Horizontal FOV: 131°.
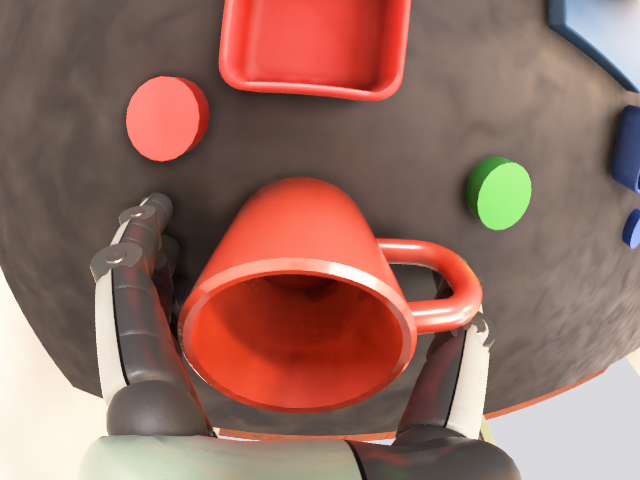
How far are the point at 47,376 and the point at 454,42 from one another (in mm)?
580

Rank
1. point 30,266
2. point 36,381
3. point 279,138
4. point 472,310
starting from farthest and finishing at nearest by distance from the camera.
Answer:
point 36,381 > point 30,266 > point 279,138 > point 472,310

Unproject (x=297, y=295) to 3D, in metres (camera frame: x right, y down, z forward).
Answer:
(-0.012, 0.028, 0.141)

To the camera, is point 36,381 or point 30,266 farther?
point 36,381

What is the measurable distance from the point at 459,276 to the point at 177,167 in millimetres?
129

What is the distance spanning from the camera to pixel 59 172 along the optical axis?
10.9cm

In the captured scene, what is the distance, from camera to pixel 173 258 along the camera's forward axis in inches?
4.67

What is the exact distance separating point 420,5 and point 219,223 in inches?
5.44

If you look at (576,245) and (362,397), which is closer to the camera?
(362,397)

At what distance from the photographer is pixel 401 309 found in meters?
0.064

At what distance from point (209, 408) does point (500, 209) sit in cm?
28.2

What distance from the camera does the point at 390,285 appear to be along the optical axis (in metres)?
0.063

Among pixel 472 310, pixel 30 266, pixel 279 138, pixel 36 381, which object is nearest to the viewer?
pixel 472 310

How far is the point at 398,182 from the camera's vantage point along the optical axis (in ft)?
0.407

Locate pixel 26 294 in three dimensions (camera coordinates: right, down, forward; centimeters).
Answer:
(-27.1, 5.0, 15.2)

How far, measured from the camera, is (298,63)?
9.5 centimetres

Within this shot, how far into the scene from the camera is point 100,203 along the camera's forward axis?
120 millimetres

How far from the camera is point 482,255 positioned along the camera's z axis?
0.146m

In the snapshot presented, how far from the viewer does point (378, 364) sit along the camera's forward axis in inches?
3.39

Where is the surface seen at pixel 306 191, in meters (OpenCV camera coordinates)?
(-0.005, -0.017, 0.098)

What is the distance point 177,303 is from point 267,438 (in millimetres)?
2423

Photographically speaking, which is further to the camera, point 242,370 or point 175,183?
point 175,183

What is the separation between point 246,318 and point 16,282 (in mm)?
252
